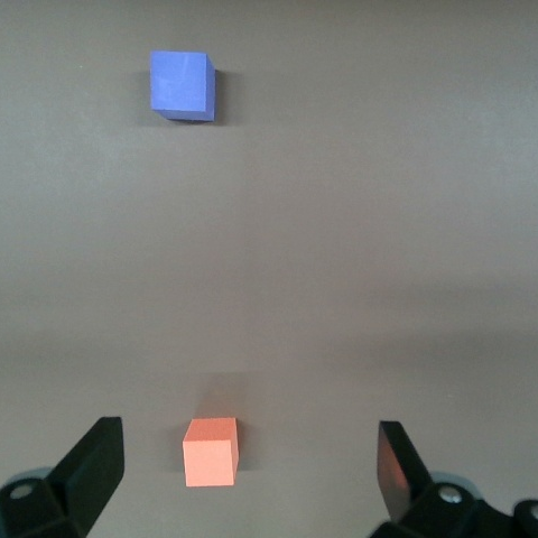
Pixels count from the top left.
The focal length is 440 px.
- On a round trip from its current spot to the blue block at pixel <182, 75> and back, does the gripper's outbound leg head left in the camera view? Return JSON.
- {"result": "yes"}
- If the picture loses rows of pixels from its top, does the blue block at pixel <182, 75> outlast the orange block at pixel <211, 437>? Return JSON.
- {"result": "no"}
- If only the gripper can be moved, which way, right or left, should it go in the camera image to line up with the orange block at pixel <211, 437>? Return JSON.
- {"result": "left"}
